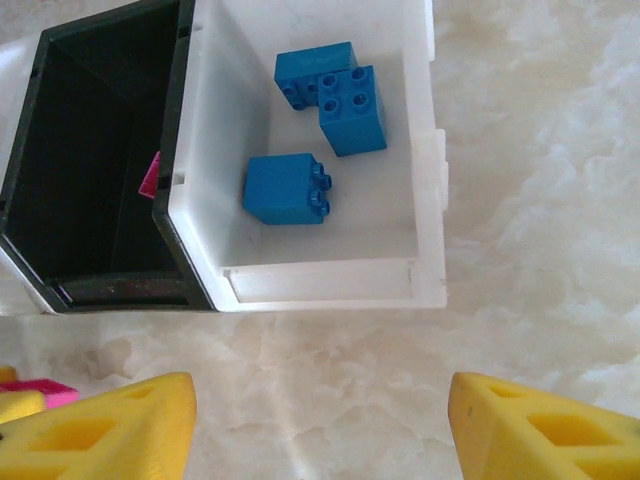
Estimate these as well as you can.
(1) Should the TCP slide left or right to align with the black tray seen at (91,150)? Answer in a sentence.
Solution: That's left.
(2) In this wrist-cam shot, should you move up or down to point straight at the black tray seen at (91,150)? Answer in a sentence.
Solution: Head up to aim at the black tray seen at (91,150).
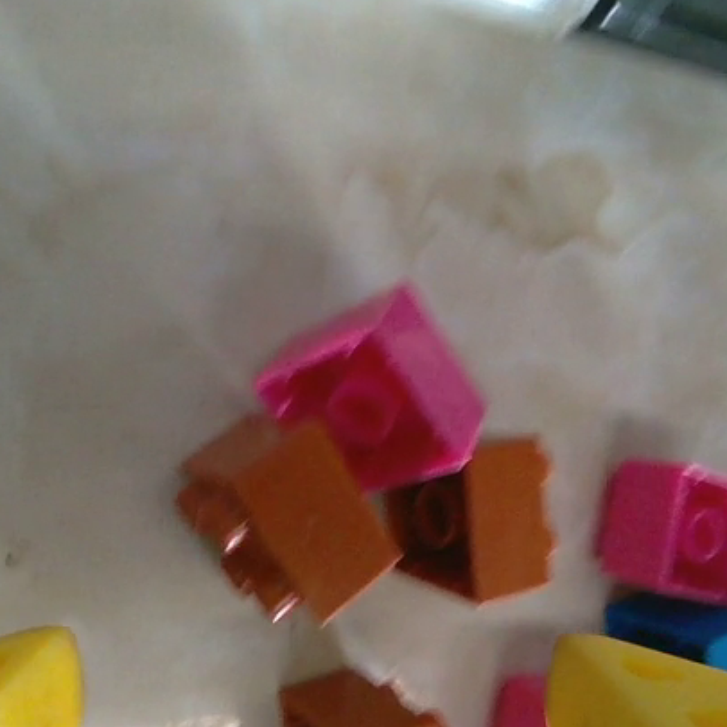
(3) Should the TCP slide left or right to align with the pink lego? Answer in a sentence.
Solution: That's right.
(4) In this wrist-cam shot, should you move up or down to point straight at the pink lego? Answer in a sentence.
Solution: Head up to aim at the pink lego.
